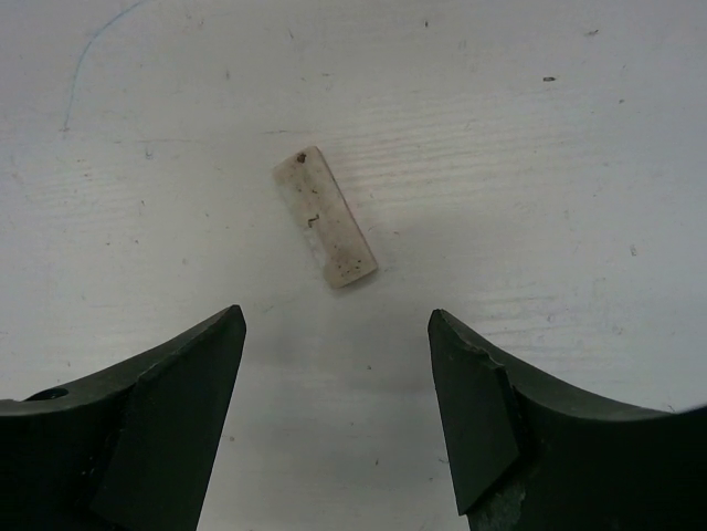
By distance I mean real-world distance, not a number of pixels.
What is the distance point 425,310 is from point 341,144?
76 mm

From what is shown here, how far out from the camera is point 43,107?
188mm

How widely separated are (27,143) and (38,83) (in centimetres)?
2.6

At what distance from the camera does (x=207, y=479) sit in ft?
0.380

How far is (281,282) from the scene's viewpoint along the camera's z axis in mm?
185

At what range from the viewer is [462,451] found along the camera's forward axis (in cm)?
10.7

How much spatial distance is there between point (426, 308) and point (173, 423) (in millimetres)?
112

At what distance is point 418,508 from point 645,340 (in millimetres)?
119

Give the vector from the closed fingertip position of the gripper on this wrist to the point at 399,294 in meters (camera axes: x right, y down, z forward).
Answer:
(0.025, -0.007, 0.031)

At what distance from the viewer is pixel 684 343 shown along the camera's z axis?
0.169 meters

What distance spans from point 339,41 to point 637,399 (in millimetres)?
188

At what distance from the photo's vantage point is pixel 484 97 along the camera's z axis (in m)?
0.167

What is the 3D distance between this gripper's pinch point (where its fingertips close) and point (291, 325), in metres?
0.043

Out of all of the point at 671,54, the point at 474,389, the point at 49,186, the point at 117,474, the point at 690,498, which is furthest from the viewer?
the point at 49,186

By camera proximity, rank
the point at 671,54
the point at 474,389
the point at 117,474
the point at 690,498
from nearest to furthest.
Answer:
the point at 690,498 → the point at 117,474 → the point at 474,389 → the point at 671,54

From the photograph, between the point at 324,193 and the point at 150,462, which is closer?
the point at 150,462

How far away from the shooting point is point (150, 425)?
0.269 ft

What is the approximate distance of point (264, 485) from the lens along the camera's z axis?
0.648 ft

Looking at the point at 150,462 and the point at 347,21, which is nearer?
the point at 150,462

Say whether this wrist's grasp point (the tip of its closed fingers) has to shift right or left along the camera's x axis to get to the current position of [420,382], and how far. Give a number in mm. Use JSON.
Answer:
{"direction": "right", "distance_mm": 34}

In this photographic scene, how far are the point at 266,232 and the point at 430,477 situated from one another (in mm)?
127

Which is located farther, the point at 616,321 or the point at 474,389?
the point at 616,321

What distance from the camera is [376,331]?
183 mm

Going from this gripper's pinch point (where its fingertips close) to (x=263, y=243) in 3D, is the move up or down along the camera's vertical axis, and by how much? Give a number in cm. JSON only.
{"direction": "up", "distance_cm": 2.9}

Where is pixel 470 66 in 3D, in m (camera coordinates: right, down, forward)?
(0.045, -0.079, 0.166)

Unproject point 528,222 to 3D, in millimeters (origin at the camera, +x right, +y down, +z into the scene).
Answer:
(69, -20, 171)

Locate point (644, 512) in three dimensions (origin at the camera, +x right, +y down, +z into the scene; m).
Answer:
(0.032, 0.026, 0.047)
